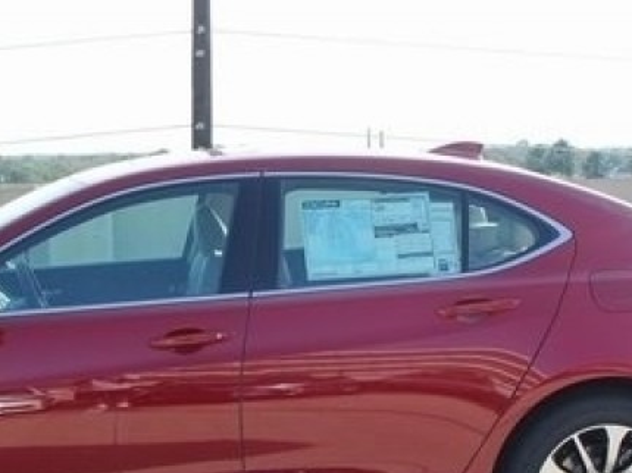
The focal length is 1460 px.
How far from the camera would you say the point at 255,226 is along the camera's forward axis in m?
5.17

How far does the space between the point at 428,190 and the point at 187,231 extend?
878 millimetres

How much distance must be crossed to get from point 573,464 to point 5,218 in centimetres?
221

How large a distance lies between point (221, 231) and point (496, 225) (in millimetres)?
990

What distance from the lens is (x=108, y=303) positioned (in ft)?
16.4

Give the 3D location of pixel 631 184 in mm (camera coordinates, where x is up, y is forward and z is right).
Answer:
(537, 15947, 3333)

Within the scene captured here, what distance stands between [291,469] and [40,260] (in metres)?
1.14

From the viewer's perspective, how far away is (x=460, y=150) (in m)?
5.97

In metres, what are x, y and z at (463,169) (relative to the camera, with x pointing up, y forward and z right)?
(0.24, 5.39, 0.53)

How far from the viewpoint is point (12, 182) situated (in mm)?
16655

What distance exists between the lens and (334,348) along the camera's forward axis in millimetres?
5022

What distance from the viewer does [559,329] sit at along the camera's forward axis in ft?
16.9

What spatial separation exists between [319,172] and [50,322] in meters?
1.11

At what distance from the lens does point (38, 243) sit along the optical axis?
5.07 m

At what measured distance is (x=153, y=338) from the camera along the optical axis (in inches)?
194

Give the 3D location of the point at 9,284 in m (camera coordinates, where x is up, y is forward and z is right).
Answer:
(-0.16, 5.02, -1.07)

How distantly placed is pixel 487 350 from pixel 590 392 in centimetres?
42

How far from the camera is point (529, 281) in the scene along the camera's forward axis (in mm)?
5229
